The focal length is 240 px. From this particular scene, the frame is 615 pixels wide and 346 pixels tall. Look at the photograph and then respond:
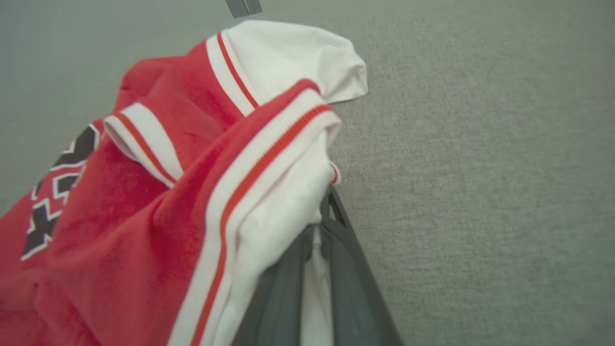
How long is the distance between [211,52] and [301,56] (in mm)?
63

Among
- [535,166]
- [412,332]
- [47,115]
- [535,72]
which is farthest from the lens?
[47,115]

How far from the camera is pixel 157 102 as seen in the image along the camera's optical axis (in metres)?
0.117

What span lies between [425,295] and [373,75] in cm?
14.7

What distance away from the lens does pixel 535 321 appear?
0.096 meters

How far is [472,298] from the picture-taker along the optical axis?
10.4 centimetres

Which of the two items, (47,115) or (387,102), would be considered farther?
(47,115)

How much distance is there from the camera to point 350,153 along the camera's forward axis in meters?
0.147

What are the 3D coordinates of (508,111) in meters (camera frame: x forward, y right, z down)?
(0.142, 0.124, -0.038)

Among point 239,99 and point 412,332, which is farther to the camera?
point 239,99

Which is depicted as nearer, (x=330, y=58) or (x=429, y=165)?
(x=429, y=165)

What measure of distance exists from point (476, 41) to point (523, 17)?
5.5cm

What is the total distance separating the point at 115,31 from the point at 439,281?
865mm

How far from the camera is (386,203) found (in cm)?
12.9

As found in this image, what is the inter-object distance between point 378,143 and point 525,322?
10.8 cm

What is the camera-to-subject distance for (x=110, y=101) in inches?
9.14

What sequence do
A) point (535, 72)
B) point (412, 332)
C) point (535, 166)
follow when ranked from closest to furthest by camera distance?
point (412, 332) → point (535, 166) → point (535, 72)

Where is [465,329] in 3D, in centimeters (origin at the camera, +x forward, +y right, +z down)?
(10.0, 6.9, 6.7)

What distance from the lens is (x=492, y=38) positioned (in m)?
0.177

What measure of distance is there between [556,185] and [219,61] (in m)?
0.212

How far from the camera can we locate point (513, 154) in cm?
12.9

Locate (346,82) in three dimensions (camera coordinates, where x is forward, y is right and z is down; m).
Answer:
(0.165, 0.028, -0.063)

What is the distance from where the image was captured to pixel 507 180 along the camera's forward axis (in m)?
0.123
